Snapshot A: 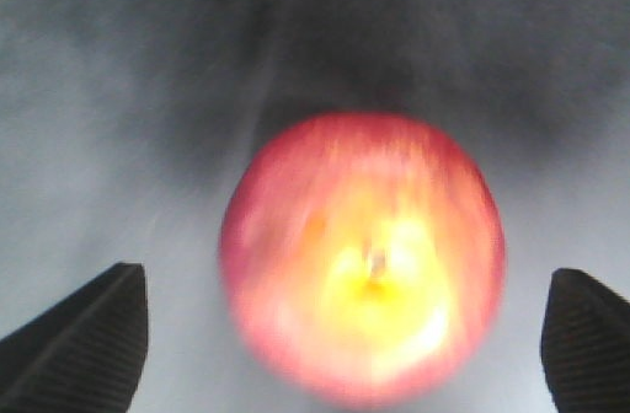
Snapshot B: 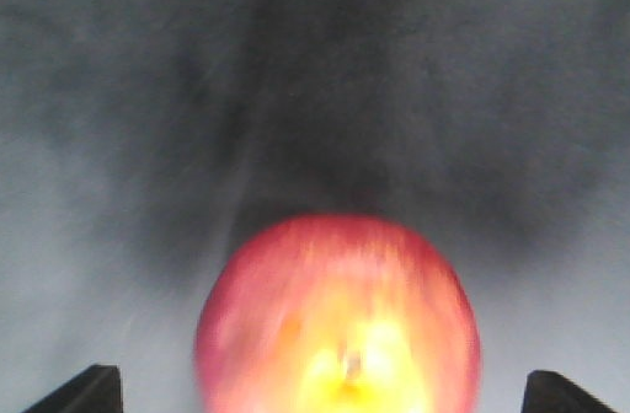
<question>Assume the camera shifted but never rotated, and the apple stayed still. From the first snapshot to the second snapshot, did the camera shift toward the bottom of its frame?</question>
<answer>no</answer>
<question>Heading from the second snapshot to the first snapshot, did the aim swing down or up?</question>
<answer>down</answer>
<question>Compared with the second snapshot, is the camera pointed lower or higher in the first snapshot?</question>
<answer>lower</answer>
